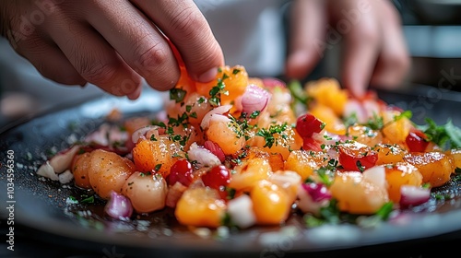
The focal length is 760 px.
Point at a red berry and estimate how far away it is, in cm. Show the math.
Location: (357, 157)
Endpoints: (339, 154), (377, 159)
Span in pixels = sqrt((377 - 339)**2 + (159 - 154)**2) = 38 px
True span ~ 1.6 cm
Distance = focal length * true span / span in pixels = 760 * 1.6 / 38 = 32.0 cm
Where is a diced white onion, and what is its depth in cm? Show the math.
Location: (242, 211)
Endpoints: (237, 197), (246, 228)
Span in pixels = sqrt((246 - 237)**2 + (228 - 197)**2) = 32 px
True span ~ 1.2 cm
Distance = focal length * true span / span in pixels = 760 * 1.2 / 32 = 28.5 cm
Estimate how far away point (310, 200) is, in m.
0.290
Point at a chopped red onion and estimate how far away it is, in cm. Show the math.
Location: (254, 99)
Endpoints: (242, 111), (265, 89)
Span in pixels = sqrt((265 - 242)**2 + (111 - 89)**2) = 32 px
True span ~ 1.4 cm
Distance = focal length * true span / span in pixels = 760 * 1.4 / 32 = 33.2 cm
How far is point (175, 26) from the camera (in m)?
0.315
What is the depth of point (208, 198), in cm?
29.2
